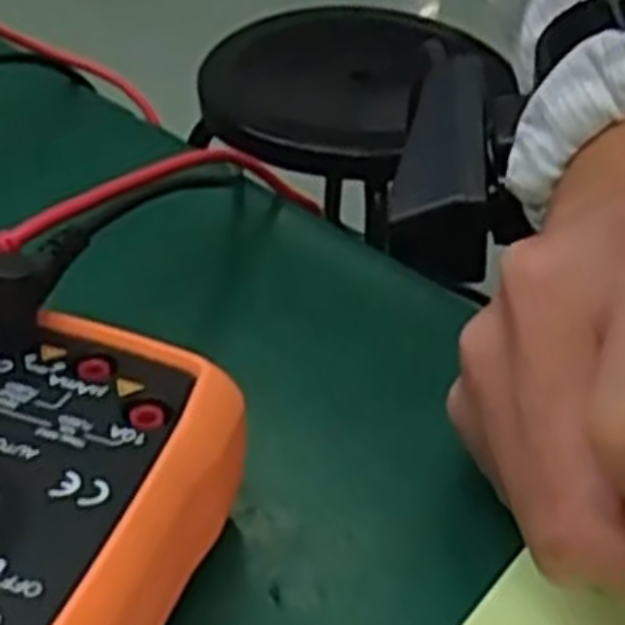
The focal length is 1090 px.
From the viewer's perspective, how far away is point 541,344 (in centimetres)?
18.9

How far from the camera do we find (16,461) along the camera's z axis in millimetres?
190

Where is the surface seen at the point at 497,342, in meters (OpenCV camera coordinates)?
(0.035, 0.006, 0.205)

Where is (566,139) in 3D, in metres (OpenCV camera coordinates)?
(0.066, -0.044, 0.287)

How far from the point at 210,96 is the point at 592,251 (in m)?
0.93

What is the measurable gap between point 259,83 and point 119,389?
2.779ft

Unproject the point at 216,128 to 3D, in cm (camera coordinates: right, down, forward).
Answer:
(-9.5, -17.9, 109.8)

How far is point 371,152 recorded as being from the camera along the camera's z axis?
0.99 meters

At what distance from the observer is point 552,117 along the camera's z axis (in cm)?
29.1

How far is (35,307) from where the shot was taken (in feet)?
0.74

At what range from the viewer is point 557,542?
0.18 m

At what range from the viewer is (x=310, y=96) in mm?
1016

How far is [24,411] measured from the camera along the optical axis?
202mm

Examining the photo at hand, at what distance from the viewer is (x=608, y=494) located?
6.93 inches

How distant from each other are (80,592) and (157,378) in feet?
0.20
